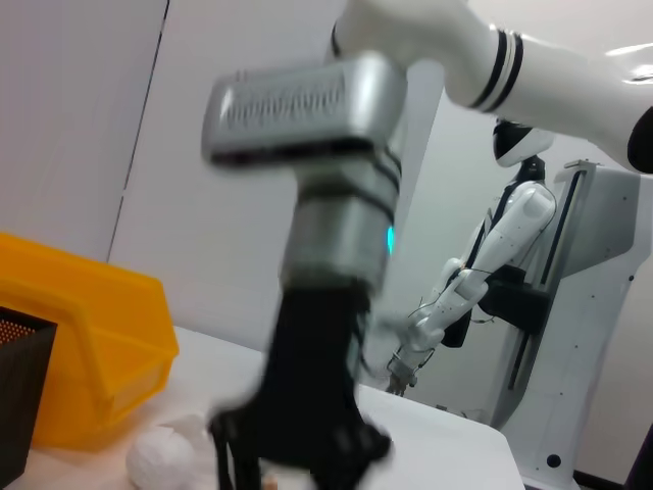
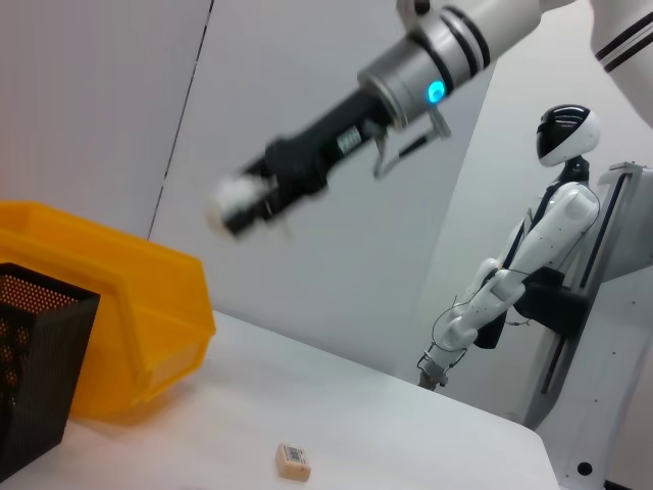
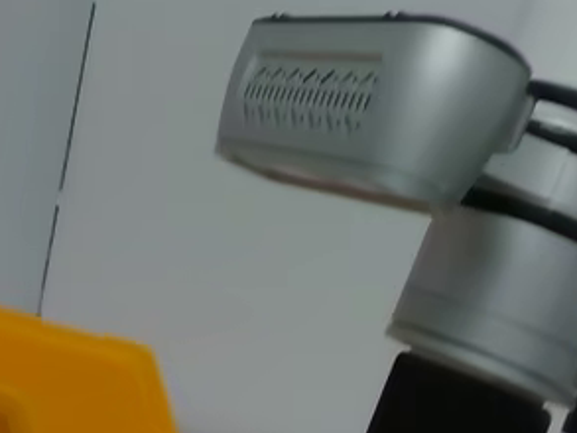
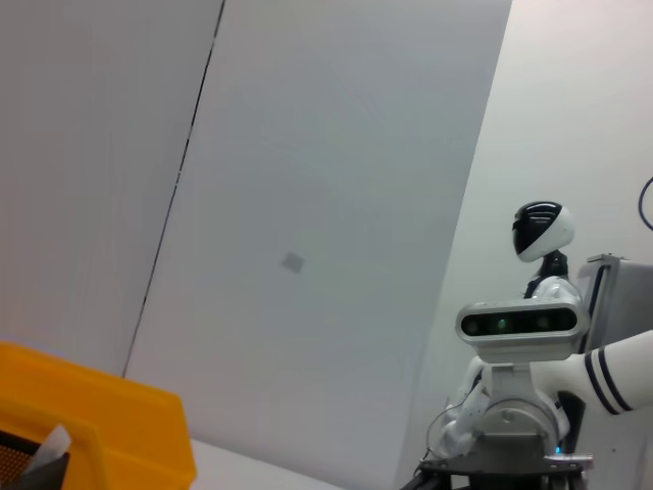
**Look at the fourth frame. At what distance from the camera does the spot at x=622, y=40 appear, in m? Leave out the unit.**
2.537

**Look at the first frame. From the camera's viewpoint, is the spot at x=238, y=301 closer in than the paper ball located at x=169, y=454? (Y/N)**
N

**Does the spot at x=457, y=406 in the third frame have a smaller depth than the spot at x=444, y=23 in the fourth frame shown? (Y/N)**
Y

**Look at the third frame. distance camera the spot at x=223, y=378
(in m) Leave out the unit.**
0.918

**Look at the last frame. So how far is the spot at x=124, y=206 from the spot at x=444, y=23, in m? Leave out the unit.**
0.502

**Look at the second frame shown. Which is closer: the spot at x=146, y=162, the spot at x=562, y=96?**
spot at x=146, y=162

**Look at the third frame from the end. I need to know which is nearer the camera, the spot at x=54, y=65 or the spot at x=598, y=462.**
spot at x=54, y=65

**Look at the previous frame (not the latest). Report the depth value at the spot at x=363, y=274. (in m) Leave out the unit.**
0.889

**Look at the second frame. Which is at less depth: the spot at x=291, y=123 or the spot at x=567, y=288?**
spot at x=291, y=123

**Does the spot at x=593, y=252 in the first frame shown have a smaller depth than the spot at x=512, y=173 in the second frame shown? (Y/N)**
Y

